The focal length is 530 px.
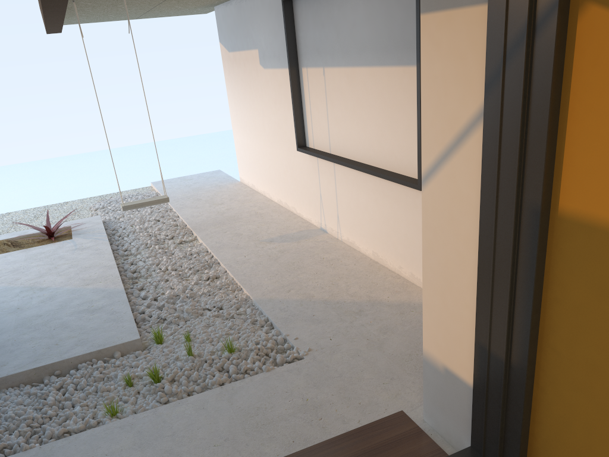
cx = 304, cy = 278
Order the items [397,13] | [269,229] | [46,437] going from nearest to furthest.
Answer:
[46,437] → [397,13] → [269,229]

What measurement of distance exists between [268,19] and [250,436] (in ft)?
13.5

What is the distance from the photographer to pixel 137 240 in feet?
17.8

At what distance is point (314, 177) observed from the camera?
4963mm

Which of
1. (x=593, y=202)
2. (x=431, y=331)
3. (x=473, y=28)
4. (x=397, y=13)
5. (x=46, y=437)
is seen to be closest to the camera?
(x=593, y=202)

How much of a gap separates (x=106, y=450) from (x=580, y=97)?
237 cm

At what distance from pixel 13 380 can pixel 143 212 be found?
361 cm

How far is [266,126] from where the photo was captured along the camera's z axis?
5825 mm

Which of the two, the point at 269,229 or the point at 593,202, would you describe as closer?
the point at 593,202

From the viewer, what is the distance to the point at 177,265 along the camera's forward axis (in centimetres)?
470

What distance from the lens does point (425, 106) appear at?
1.87m

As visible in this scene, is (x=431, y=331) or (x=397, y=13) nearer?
(x=431, y=331)

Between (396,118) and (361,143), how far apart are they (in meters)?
0.54

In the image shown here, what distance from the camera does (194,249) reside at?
16.5 feet

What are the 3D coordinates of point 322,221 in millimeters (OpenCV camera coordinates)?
(174, -548, 5041)

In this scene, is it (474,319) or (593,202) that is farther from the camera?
(474,319)

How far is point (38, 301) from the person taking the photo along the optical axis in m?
4.02

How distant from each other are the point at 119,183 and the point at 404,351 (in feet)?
32.4

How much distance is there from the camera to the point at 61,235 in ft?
18.6

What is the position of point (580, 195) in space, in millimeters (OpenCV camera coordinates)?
(722, -216, 1373)

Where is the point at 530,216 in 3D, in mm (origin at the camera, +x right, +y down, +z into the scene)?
(646, -175, 1503)

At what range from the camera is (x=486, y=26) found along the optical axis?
152cm

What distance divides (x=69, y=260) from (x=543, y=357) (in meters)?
4.31
